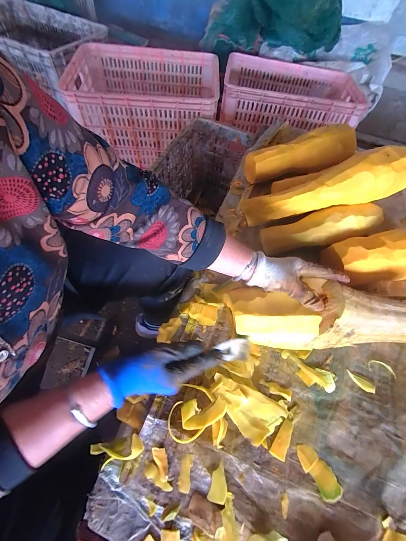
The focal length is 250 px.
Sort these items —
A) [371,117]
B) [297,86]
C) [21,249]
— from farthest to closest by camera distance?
1. [371,117]
2. [297,86]
3. [21,249]

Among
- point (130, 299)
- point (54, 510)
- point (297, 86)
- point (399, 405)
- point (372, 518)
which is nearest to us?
point (54, 510)

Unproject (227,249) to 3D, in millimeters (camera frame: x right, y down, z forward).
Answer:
(38, -32, 374)

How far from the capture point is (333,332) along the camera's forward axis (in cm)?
38.8

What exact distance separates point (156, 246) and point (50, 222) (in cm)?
13.3

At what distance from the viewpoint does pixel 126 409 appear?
0.416 m

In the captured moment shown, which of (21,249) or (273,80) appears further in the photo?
(273,80)

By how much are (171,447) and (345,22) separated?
1.828m

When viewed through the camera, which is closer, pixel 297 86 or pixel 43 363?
pixel 43 363

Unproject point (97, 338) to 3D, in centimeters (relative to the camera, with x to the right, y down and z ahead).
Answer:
(-32.6, 21.0, 76.3)

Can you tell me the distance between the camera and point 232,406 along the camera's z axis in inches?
16.42

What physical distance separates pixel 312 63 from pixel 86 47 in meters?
0.909

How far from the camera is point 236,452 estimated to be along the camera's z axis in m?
0.394

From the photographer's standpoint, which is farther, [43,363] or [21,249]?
[43,363]

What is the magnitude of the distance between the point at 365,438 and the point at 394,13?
1.701 m

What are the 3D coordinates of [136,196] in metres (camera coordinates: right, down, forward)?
(-0.080, -0.088, 0.294)

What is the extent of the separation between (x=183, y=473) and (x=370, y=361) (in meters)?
0.384

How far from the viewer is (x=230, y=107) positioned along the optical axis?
891 mm

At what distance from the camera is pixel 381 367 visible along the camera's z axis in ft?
1.518

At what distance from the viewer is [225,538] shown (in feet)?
1.136

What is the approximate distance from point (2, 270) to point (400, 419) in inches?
23.81

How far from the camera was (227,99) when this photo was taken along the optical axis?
86.9 cm

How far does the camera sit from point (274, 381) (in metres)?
0.445
